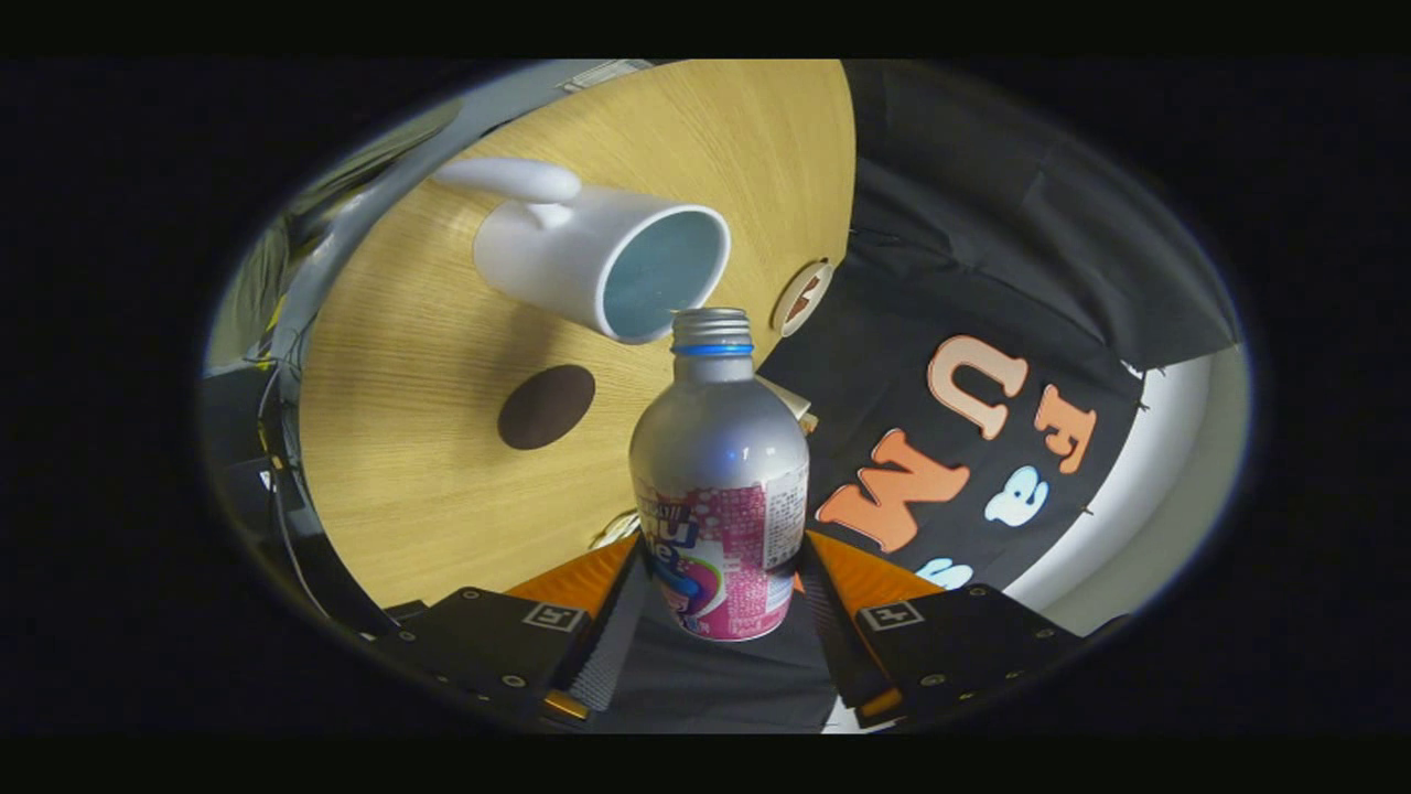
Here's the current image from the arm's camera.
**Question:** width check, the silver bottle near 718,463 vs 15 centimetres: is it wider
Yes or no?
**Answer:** No.

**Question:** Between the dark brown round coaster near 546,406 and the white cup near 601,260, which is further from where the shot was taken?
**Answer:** The dark brown round coaster.

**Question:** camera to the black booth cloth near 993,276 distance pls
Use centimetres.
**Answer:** 70.7 centimetres.

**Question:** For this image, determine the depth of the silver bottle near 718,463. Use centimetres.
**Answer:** 10.6 centimetres.

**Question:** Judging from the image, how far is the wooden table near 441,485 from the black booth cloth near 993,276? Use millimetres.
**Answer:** 1218 millimetres.

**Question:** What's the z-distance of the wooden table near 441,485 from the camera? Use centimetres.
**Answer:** 19.1 centimetres.

